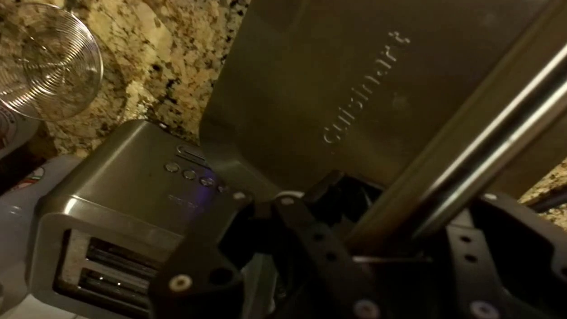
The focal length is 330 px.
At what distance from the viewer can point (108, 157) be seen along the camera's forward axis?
38.6cm

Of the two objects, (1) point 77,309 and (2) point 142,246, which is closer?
(2) point 142,246

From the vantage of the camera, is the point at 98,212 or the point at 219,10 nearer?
the point at 98,212

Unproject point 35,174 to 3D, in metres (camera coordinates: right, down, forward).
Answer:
(-0.344, 0.021, 0.462)

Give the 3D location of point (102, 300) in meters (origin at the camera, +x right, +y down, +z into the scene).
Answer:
(-0.219, 0.171, 0.402)

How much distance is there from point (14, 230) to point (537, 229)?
513 mm

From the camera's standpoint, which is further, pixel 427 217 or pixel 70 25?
pixel 70 25

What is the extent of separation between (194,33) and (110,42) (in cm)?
11.2

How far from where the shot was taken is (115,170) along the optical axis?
375 millimetres

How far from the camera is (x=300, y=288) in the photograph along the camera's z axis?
0.09 meters

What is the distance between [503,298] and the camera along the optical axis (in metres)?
0.07

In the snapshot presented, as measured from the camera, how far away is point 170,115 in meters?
0.48

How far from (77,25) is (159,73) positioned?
0.11m

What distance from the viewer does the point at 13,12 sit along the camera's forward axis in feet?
1.37

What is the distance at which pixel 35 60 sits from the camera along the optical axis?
44.8 cm

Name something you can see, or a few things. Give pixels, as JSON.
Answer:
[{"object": "bar", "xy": [481, 131]}]

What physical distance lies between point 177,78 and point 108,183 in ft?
0.56

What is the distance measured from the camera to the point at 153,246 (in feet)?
1.09
